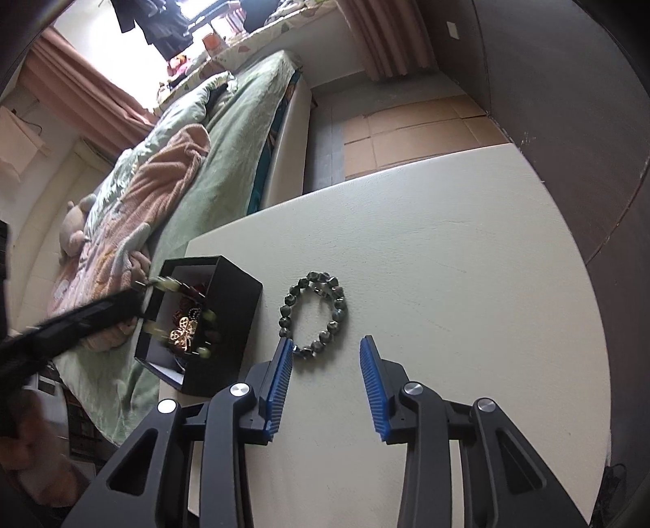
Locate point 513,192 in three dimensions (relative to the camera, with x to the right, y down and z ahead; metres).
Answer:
(0.161, -0.073, 0.159)

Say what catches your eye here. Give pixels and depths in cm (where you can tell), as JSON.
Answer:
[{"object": "pink blanket", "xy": [163, 179], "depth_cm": 45.9}, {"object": "open black box", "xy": [238, 301], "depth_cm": 20.7}, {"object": "green cover", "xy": [228, 171], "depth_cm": 46.4}, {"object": "cream table", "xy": [447, 284], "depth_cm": 16.3}, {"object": "grey-green bead bracelet", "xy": [289, 301]}]

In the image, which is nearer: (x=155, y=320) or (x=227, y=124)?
(x=155, y=320)

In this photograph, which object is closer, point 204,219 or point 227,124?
point 204,219

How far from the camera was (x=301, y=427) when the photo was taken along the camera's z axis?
0.164 meters

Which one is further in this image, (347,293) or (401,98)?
(401,98)

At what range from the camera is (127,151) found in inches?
40.29

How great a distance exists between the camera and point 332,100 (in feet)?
4.180

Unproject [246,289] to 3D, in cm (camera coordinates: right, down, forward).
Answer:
(-7.0, 1.0, 21.8)

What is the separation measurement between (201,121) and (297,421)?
2.830ft

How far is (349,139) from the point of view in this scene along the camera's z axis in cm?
101.9

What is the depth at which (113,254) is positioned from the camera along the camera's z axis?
0.349 meters

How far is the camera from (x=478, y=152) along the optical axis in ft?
0.622

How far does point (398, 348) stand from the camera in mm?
161

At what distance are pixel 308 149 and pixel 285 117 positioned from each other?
0.313 meters

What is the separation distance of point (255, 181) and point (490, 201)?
0.543 meters

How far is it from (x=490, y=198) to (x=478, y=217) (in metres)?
0.024

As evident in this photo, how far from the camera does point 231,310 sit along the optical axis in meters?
0.199
